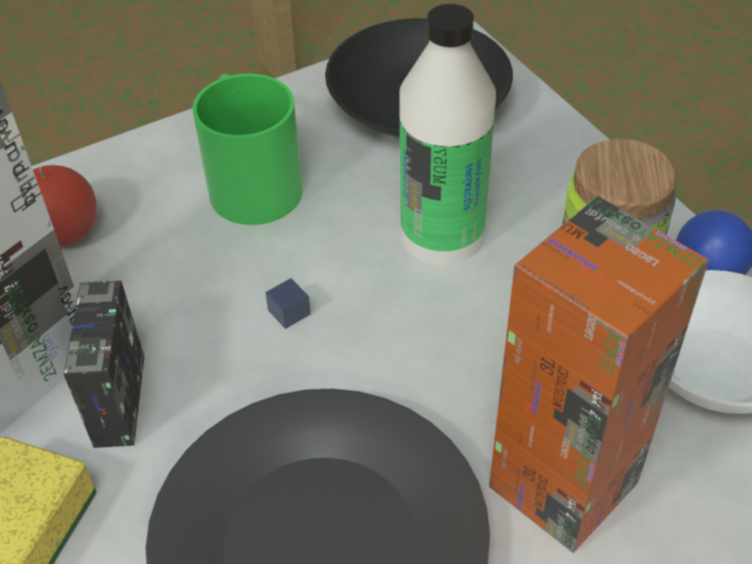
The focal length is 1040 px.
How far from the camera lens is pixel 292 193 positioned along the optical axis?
0.824 metres

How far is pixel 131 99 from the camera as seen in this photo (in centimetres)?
236.2

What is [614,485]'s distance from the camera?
0.614 m

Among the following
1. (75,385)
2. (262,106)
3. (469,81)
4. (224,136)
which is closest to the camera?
(75,385)

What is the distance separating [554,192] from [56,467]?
1.446 ft

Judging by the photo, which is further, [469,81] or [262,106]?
[262,106]

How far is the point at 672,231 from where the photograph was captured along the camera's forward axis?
2.659ft

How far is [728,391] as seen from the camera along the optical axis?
0.703 metres

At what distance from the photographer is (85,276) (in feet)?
2.598

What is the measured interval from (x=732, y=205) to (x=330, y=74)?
4.630 ft

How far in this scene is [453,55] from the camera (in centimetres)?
67.3

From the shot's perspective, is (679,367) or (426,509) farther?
(679,367)

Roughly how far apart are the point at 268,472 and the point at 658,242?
0.297 metres

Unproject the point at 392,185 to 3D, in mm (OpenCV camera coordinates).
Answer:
(13, -80, 853)

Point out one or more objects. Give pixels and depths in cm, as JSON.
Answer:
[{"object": "bottle", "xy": [446, 142], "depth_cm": 70.2}, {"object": "ball", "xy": [719, 240], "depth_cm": 73.1}]

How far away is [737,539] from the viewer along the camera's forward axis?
2.080ft

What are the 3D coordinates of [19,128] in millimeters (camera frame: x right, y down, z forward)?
(-791, -340, 2301)

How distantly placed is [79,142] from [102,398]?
1.728m
